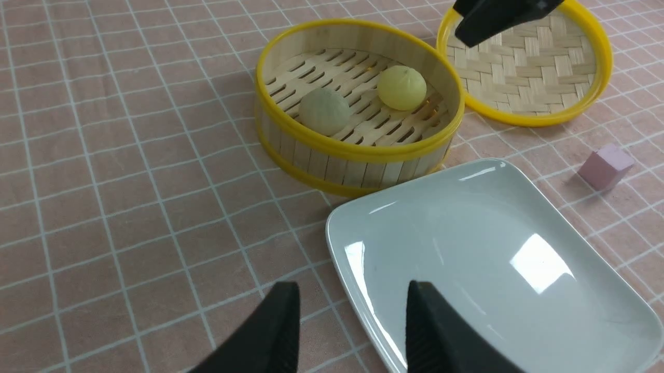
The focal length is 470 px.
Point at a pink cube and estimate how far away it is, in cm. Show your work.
Location: (609, 162)
Edge pixels: (591, 153), (620, 179)
Span in the image = sqrt((620 - 591)^2 + (179 - 153)^2) = 39 px
True span: about 4.0 cm
Distance from the camera = focal length * true span / span in the image = 470 * 4.0 / 39 = 48.2 cm
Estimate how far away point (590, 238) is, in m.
0.470
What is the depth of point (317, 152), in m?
0.418
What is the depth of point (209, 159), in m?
0.467
